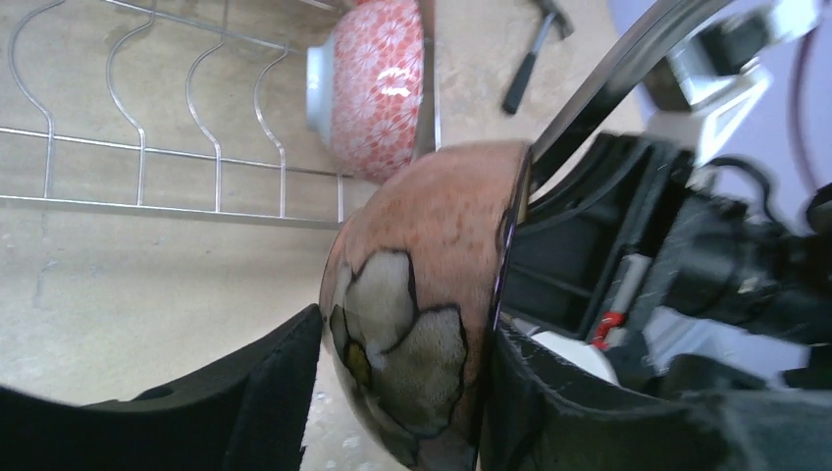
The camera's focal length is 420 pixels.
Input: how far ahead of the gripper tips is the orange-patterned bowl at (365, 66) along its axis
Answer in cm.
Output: Approx. 12.6 cm.
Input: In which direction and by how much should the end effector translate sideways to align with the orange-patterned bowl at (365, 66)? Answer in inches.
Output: 0.8 in to the left.
